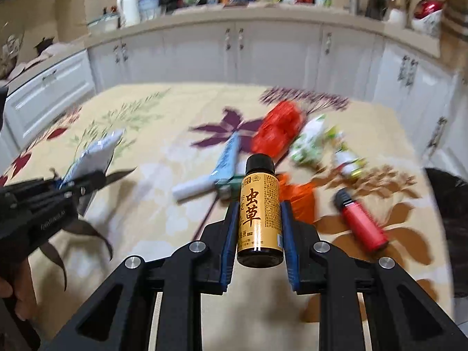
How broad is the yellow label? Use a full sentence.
The real-world width of the yellow label is close to 20 mm.
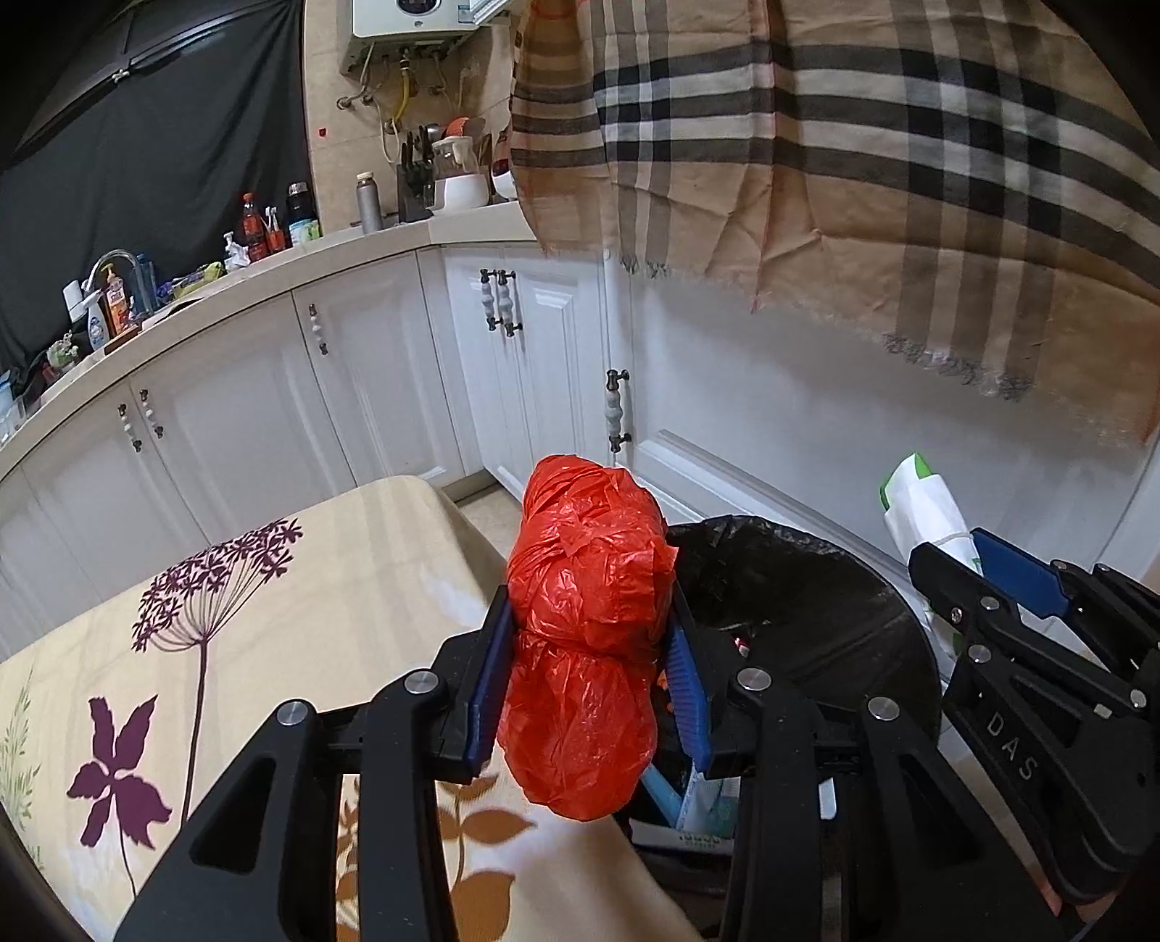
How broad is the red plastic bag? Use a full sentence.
The real-world width of the red plastic bag is close to 33 mm.
